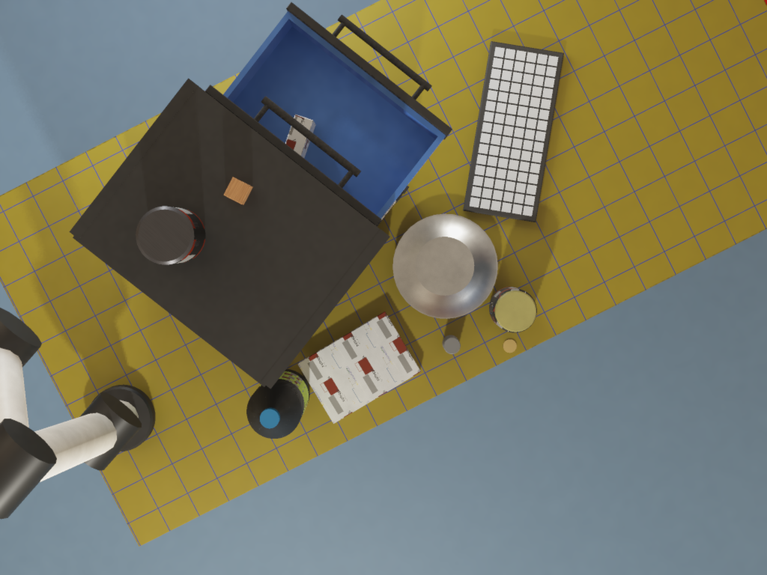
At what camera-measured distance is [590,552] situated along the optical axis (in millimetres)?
2925

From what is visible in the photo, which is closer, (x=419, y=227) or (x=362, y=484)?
(x=419, y=227)

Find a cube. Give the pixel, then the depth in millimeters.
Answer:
[238,191], 1668 millimeters

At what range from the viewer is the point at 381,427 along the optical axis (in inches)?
114.68

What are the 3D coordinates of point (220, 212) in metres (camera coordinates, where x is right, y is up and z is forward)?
(-0.220, 0.101, 1.696)

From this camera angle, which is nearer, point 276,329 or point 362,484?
point 276,329

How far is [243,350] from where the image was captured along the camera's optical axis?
67.07 inches

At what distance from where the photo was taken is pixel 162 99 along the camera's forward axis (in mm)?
2882

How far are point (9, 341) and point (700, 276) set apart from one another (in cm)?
169.1

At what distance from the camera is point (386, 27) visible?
7.281 feet

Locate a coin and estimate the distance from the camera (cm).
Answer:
(509,346), 224.1 cm

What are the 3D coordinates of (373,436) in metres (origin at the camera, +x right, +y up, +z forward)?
(-0.023, -0.346, 2.914)

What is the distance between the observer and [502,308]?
7.016ft

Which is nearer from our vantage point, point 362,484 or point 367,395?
point 367,395

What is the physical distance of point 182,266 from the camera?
1.699 metres

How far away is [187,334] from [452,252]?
494mm

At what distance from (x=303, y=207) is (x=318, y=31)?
0.284 meters

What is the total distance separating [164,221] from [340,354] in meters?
0.692

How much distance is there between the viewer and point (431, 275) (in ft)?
7.327
